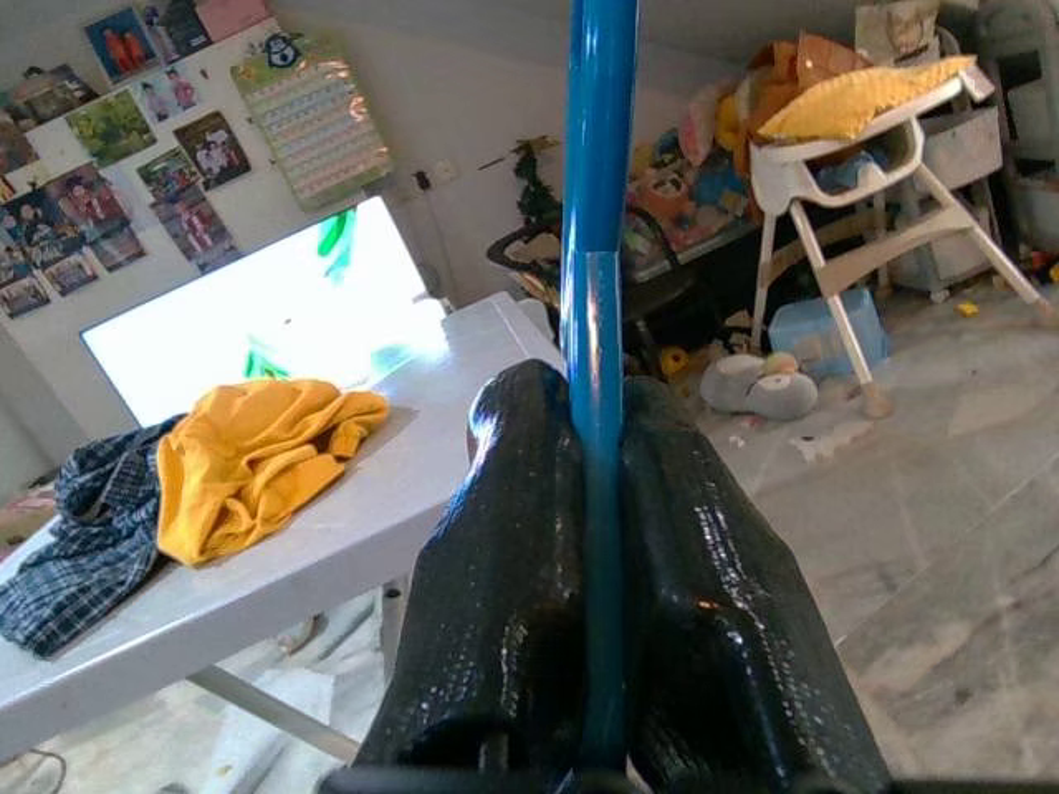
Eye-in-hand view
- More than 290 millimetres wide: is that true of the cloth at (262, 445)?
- No.
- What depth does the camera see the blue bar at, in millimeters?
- About 86 millimetres.
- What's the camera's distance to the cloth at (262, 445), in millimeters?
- About 620 millimetres.
